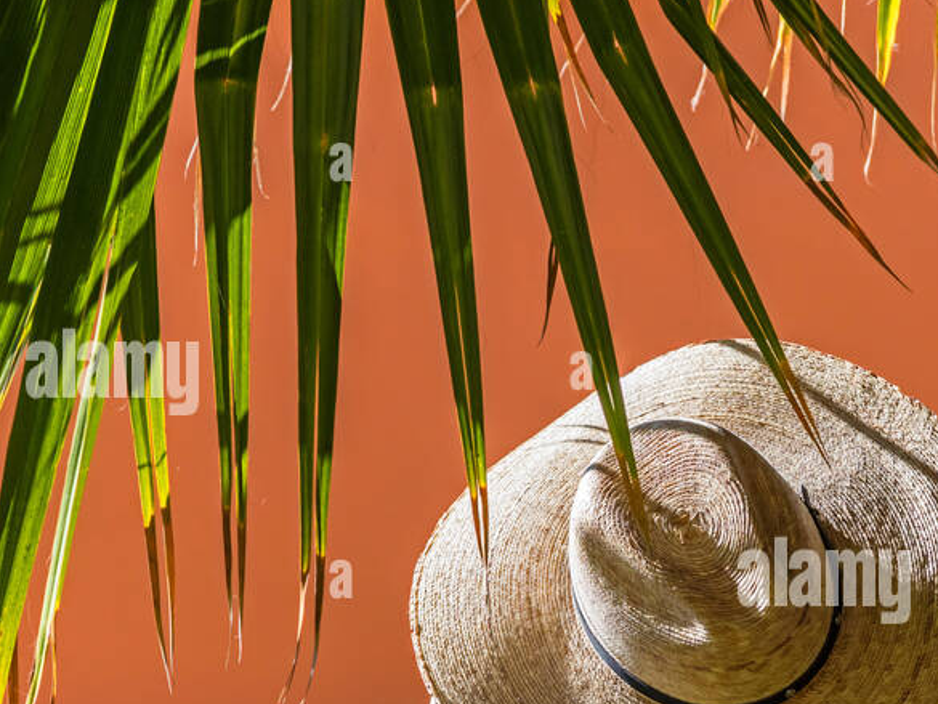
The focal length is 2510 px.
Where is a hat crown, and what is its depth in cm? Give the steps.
Pixel: (693, 568)
Edge pixels: (638, 425), (746, 703)
Apparent size = √((746 − 638)² + (703 − 425)²) = 298 px
Physical size ≈ 20.1 cm
Distance = focal length × physical size ÷ apparent size = 2510 × 20.1 ÷ 298 = 169.3 cm
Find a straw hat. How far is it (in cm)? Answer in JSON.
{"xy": [720, 613], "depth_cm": 168.0}
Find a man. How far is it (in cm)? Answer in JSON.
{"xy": [812, 699], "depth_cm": 175.5}
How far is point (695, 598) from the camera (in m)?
1.676
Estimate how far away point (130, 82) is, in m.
1.317
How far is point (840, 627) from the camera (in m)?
1.762
